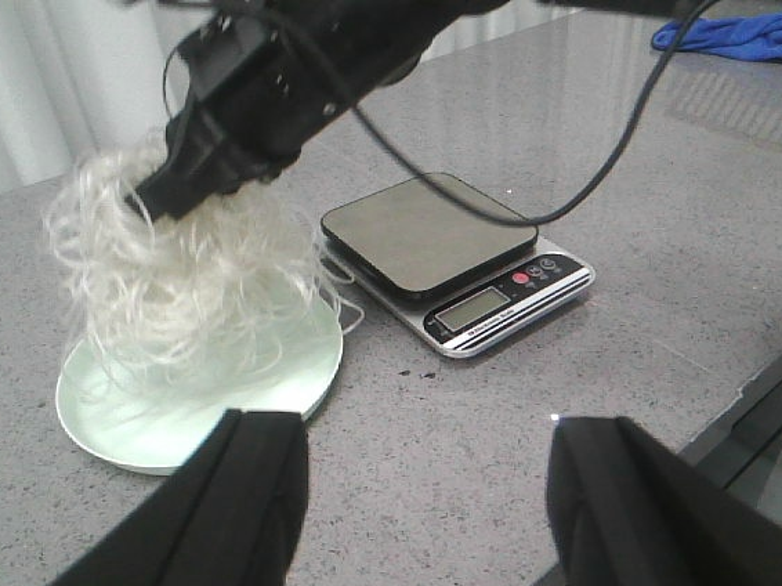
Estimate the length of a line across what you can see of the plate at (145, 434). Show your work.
Real size: about 16.7 cm
Edge pixels: (60, 419), (336, 371)
Size in the image = sqrt((336 - 60)^2 + (419 - 371)^2) = 280 px
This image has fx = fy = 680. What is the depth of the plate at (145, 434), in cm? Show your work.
Depth = focal length * real size / size in the image = 680 * 16.7 / 280 = 40.6 cm
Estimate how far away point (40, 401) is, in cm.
45.5
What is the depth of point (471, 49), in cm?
99.2
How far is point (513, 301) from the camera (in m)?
0.487
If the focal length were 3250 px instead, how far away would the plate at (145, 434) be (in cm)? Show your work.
Depth = focal length * real size / size in the image = 3250 * 16.7 / 280 = 193.8 cm
